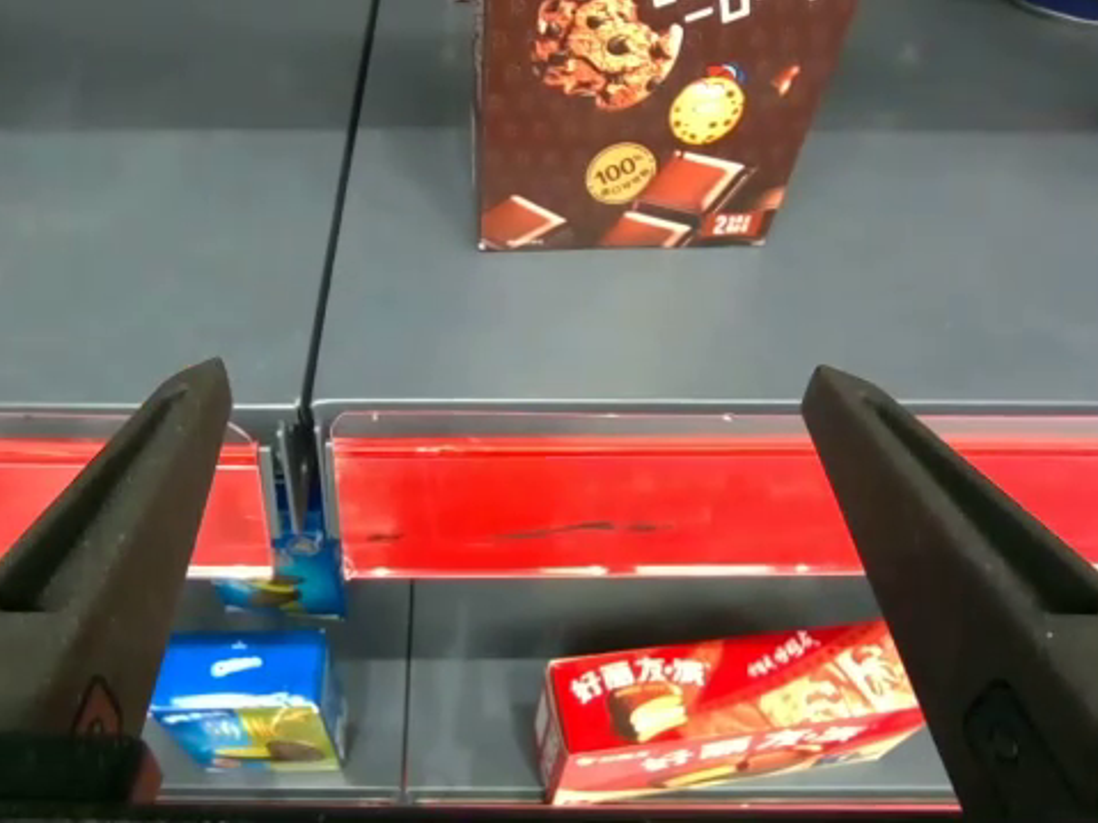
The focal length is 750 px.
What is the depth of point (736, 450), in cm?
18.9
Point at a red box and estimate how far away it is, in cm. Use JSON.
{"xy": [668, 718], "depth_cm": 43.8}
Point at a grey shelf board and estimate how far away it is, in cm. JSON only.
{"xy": [973, 271], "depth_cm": 23.0}
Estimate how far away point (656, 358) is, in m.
0.206
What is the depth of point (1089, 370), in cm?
20.5
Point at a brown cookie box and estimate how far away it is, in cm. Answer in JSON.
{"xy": [647, 92], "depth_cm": 19.6}
